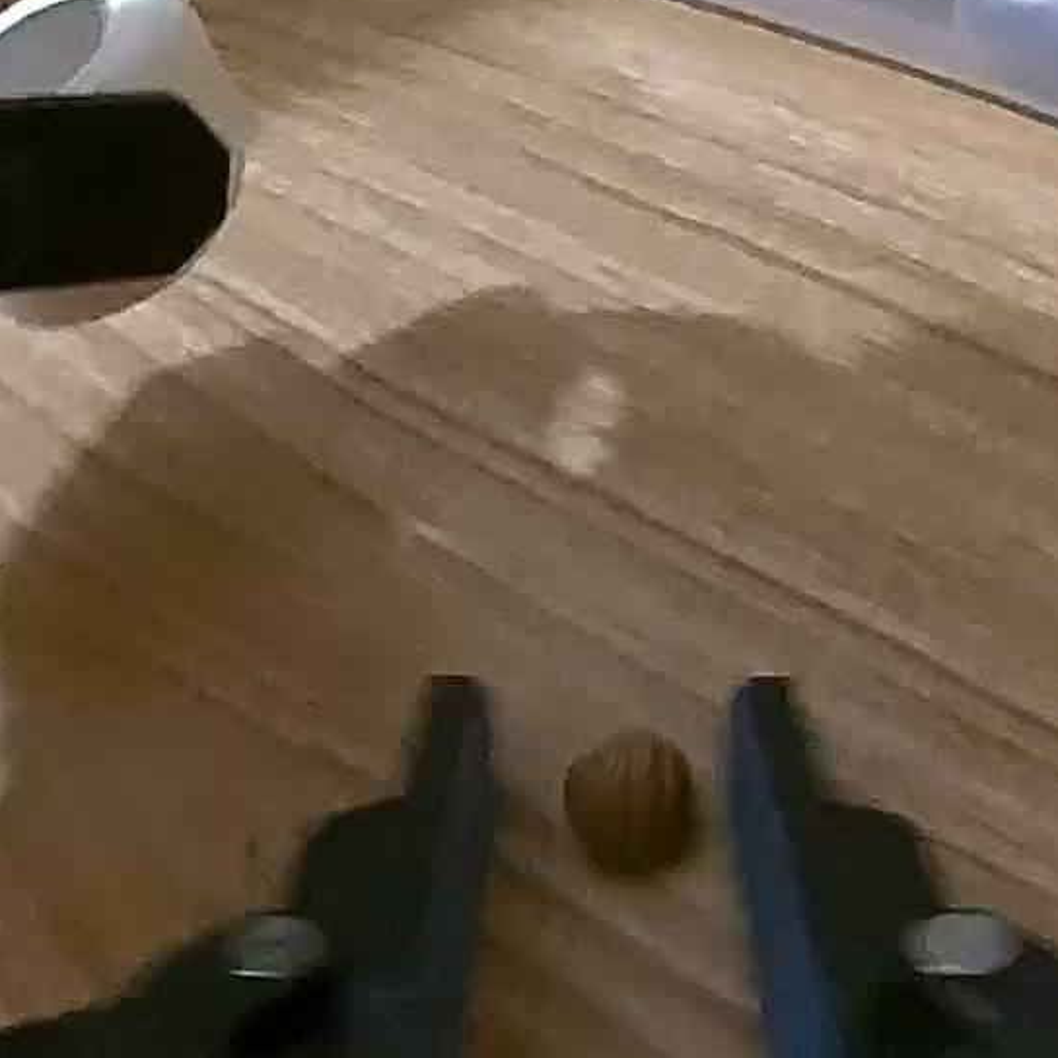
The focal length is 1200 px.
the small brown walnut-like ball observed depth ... 0.124 m
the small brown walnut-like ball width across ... 0.015 m
